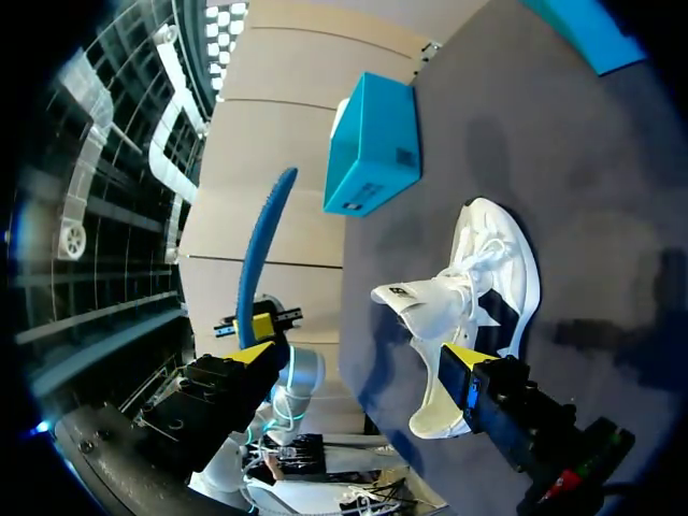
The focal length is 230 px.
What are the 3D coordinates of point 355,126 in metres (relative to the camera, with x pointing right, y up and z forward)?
(-0.013, 0.463, 0.659)

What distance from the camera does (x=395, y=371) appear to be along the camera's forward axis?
48.8 cm

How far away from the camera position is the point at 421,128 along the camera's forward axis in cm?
43.5

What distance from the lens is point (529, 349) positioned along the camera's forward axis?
194mm

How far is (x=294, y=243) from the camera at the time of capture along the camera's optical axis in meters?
1.674

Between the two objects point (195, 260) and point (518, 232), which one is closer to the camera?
point (518, 232)

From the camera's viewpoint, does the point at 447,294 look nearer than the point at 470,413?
No

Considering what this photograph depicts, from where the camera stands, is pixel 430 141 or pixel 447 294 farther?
pixel 430 141

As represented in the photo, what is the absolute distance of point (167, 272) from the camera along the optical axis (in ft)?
16.890

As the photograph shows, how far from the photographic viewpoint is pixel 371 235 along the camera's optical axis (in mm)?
694

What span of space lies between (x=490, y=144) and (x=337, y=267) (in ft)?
5.122

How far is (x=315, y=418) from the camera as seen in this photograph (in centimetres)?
185.2

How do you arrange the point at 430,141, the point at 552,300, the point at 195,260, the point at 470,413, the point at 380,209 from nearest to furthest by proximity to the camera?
the point at 470,413, the point at 552,300, the point at 430,141, the point at 380,209, the point at 195,260

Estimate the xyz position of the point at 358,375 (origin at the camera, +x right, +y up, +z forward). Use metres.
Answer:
(-0.002, -0.381, 0.709)

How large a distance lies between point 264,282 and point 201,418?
170.0 cm

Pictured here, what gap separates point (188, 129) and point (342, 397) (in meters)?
7.093

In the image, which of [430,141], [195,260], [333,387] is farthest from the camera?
[333,387]

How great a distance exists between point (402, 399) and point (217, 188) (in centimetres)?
194.4

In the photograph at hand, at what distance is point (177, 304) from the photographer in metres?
5.377

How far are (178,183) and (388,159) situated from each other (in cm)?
647.1

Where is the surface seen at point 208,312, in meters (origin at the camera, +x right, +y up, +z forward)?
(-1.265, -0.401, 1.563)

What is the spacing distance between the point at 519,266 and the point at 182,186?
22.603 feet

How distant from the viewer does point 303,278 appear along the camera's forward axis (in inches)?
66.72
